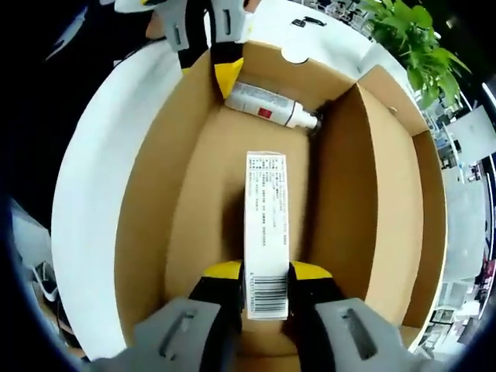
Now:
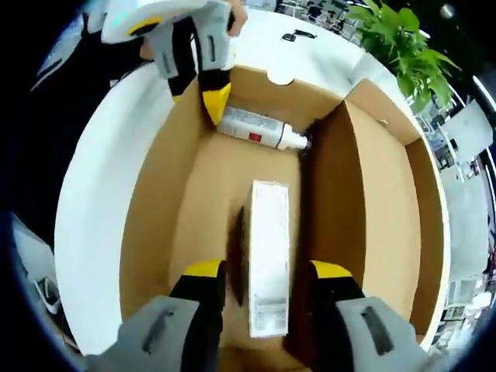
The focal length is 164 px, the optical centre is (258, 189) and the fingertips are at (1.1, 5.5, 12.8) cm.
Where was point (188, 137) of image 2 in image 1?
[195, 109]
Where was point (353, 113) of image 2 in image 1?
[365, 96]
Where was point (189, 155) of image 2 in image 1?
[195, 127]
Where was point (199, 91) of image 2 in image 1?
[210, 64]
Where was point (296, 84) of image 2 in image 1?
[310, 63]
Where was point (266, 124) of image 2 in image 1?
[277, 101]
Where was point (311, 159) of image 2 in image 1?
[320, 140]
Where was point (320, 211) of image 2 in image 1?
[328, 192]
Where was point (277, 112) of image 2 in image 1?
[288, 91]
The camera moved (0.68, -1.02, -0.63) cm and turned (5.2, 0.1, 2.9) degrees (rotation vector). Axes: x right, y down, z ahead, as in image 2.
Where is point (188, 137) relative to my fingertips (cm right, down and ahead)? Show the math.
Same point in image 1: (195, 109)
Lens distortion: too large to triangulate
Depth ~ 14.8 cm
Right of the camera ~ -7.0 cm
Down from the camera ~ -5.2 cm
From the fingertips = (right, down, depth) - fingertips = (-7.0, -5.2, 14.8) - (1.1, 5.5, 12.8) = (-8.1, -10.7, 2.0) cm
Between the fingers? no
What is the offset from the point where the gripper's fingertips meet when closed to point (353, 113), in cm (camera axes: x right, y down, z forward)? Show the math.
Same point in image 1: (365, 96)
Lens distortion: too large to triangulate
Depth ~ 14.4 cm
Right of the camera ~ 10.4 cm
Down from the camera ~ -8.4 cm
From the fingertips = (right, down, depth) - fingertips = (10.4, -8.4, 14.4) - (1.1, 5.5, 12.8) = (9.3, -13.9, 1.6) cm
Between the fingers? no
